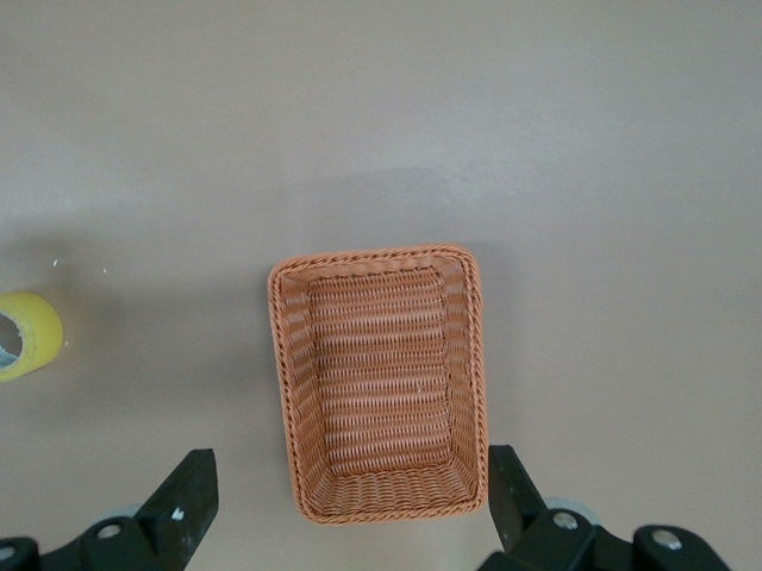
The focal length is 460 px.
Query: Determine whether the gripper is lined up with the basket seen at x=376, y=327 to a tolerance of 0.02m. Return a boolean.
Result: false
Query: What's the camera depth reading for the basket seen at x=376, y=327? (in meters)
Result: 0.591m
